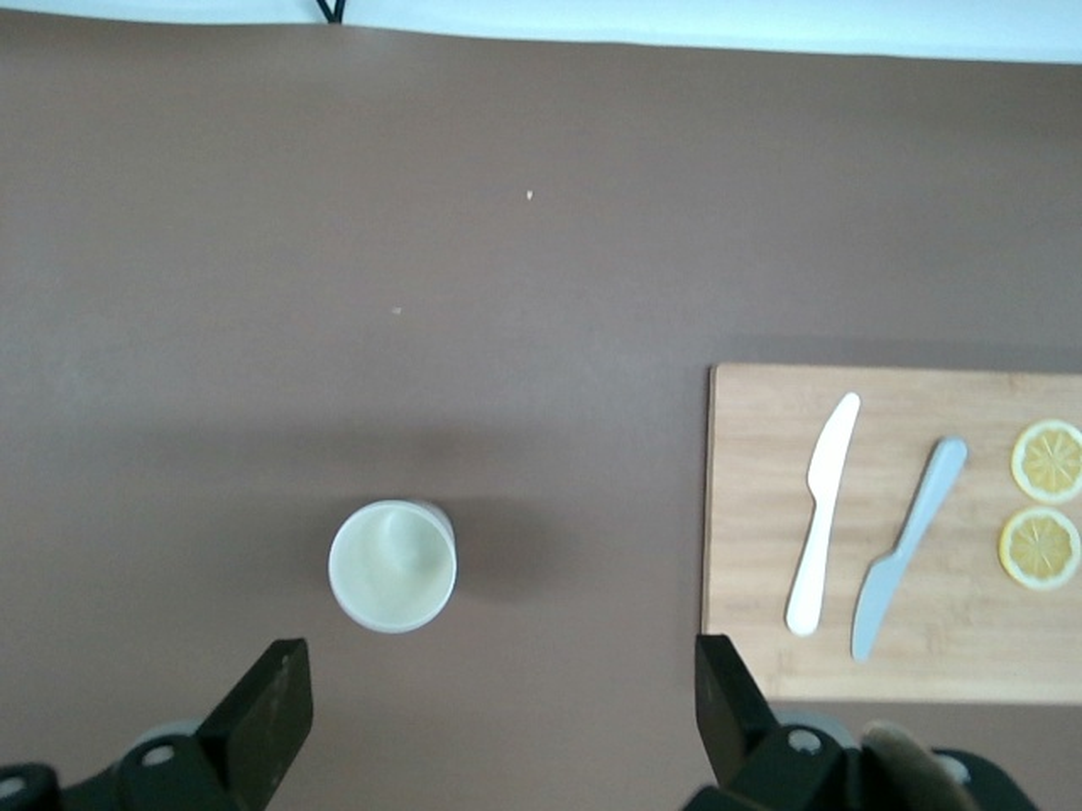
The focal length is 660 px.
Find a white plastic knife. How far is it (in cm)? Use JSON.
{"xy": [829, 457], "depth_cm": 46.1}
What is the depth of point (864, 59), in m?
0.480
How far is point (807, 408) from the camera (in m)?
0.462
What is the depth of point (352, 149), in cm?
46.8
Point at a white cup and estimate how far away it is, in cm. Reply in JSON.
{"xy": [393, 566], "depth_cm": 46.1}
